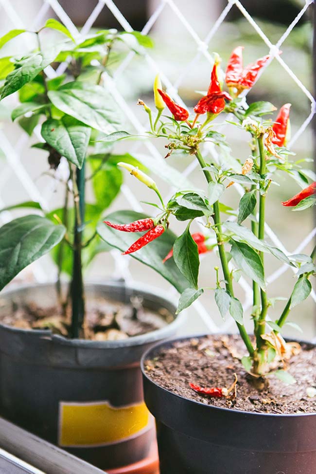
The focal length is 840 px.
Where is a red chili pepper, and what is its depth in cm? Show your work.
Pixel: (133, 226)
Edges: (104, 223), (154, 225)
Size in the image = sqrt((154 - 104)**2 + (225 - 223)**2) = 50 px
Actual size ~ 4.1 cm
Distance from the camera = focal length * actual size / size in the image = 840 * 4.1 / 50 = 68.9 cm
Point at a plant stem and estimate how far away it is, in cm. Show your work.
Pixel: (261, 255)
Edges: (261, 134), (261, 360)
Size in the image = 360 - 134 = 226 px
Actual size ~ 20.2 cm
Distance from the camera = focal length * actual size / size in the image = 840 * 20.2 / 226 = 75.1 cm
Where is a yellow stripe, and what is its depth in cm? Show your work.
Pixel: (99, 423)
Edges: (60, 427), (149, 418)
Size in the image = sqrt((149 - 60)**2 + (427 - 418)**2) = 89 px
Actual size ~ 9.4 cm
Distance from the camera = focal length * actual size / size in the image = 840 * 9.4 / 89 = 88.7 cm
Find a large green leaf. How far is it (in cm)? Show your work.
Pixel: (146, 251)
Edges: (105, 217), (189, 283)
Size in the image = sqrt((189 - 105)**2 + (283 - 217)**2) = 107 px
Actual size ~ 10.5 cm
Distance from the camera = focal length * actual size / size in the image = 840 * 10.5 / 107 = 82.4 cm
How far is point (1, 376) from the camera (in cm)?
93.3
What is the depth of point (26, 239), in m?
0.824
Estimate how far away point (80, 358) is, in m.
0.850
